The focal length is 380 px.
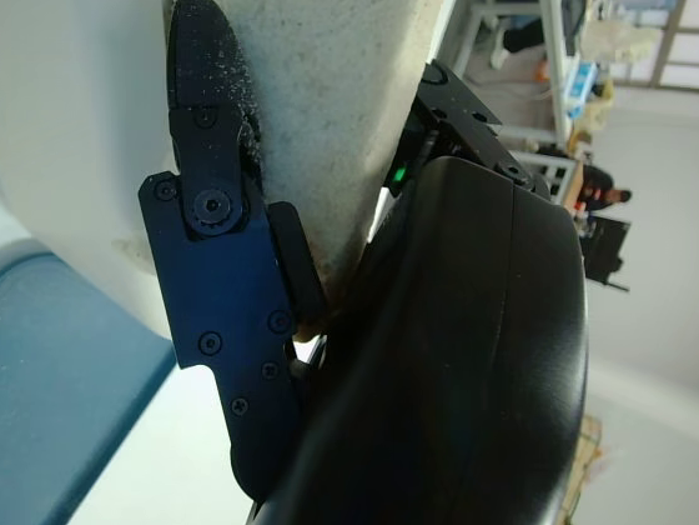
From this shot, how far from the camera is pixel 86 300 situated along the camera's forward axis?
0.264 metres

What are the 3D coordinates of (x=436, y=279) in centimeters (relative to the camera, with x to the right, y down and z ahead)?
(1.5, 0.3, 6.7)

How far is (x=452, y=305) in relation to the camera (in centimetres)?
6.6

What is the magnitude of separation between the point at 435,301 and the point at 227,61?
6.6 cm

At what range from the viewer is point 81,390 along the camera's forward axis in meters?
0.283

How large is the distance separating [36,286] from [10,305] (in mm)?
18

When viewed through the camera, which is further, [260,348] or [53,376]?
[53,376]

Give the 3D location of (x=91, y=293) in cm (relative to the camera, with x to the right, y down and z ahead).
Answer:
(-19.0, 2.3, 26.5)

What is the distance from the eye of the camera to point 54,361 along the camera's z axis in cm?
25.9

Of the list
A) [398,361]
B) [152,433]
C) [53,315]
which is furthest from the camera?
[152,433]

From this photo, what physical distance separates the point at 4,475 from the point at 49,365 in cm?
8.7

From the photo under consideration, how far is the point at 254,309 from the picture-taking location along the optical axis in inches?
2.98

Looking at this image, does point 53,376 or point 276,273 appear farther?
point 53,376

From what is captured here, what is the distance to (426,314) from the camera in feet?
0.211

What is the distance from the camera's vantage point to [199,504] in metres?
0.460

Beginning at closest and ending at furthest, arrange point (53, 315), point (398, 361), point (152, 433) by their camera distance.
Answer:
point (398, 361)
point (53, 315)
point (152, 433)

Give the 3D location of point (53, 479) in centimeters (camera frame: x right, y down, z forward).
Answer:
(-23.6, 17.3, 28.6)

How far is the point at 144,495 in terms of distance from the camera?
374 mm

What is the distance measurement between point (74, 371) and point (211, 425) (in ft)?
0.644

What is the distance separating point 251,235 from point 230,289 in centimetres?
1.2

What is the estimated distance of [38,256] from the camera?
0.755 feet

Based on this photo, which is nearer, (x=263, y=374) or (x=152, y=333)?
(x=263, y=374)

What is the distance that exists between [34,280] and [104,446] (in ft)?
0.560
